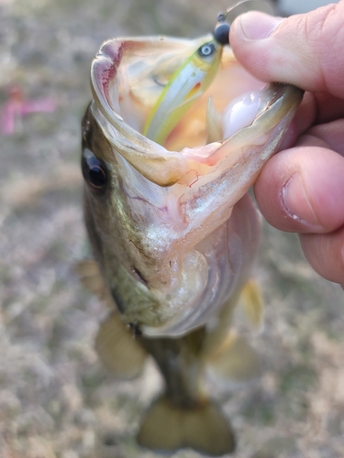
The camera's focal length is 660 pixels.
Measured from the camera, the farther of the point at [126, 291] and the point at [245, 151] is the point at [126, 291].
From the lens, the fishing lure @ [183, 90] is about 186 mm away.
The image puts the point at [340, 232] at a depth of 172 mm.
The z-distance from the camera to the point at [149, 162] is 159 mm.
